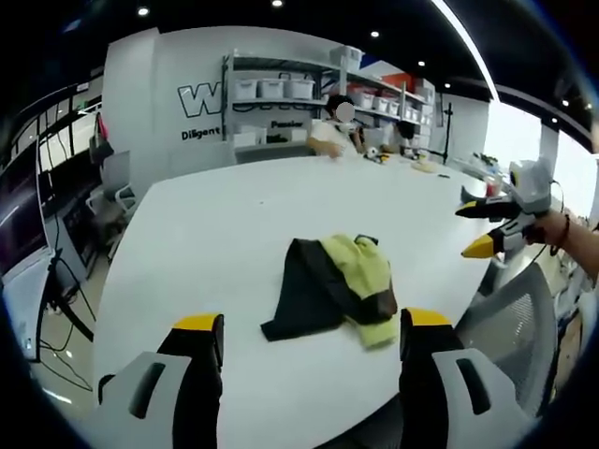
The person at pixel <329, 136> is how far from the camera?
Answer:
1.50 m.
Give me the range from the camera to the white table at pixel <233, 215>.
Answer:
0.54 m.
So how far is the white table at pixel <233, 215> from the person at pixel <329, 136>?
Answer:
1.25 m.
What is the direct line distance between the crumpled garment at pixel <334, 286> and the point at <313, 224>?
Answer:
0.24 m.
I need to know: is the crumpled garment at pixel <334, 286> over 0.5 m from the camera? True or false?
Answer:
False.
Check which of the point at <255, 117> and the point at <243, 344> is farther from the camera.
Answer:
The point at <255, 117>.
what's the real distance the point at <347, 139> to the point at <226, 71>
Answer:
1.92 m.
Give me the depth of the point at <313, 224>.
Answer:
0.51 m.
